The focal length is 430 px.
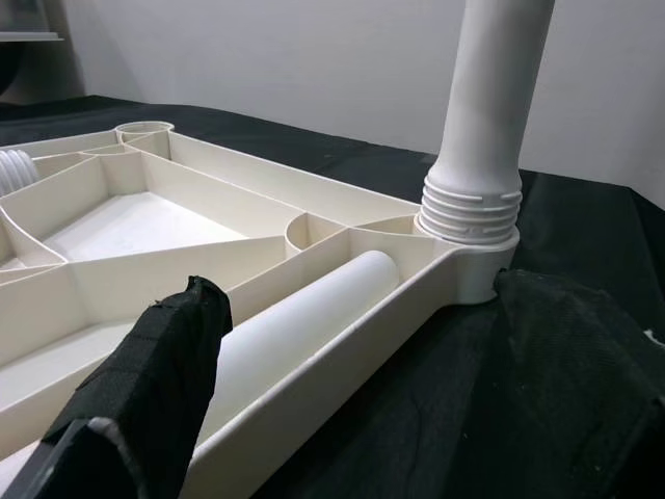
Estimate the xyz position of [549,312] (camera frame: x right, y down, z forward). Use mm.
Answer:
(39, 12, 80)

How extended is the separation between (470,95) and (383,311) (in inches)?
4.21

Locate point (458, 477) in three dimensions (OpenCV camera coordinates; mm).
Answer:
(38, 75, 139)

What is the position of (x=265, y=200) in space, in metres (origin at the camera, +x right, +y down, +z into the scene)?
(-0.048, -0.031, 0.273)

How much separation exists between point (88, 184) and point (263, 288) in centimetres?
21.5

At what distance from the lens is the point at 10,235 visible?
0.251m

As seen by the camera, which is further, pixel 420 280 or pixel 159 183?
pixel 159 183

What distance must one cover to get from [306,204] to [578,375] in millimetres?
243

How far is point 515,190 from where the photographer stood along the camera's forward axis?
0.689ft

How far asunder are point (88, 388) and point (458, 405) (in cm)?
13.8

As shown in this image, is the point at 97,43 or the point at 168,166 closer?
the point at 168,166

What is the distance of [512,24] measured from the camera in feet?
0.583

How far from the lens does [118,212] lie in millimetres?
322

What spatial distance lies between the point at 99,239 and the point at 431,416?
0.242 meters

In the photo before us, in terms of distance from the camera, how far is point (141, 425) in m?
0.060

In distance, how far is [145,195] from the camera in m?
0.352

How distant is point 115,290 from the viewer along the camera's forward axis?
20.3 cm

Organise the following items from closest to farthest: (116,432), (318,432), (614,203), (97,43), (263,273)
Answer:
(116,432) → (318,432) → (263,273) → (614,203) → (97,43)

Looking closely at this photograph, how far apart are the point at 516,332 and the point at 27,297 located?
0.198 meters

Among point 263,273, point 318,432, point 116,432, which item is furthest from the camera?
point 263,273

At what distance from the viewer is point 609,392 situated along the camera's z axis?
64mm

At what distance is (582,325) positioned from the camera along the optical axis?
7.2 cm
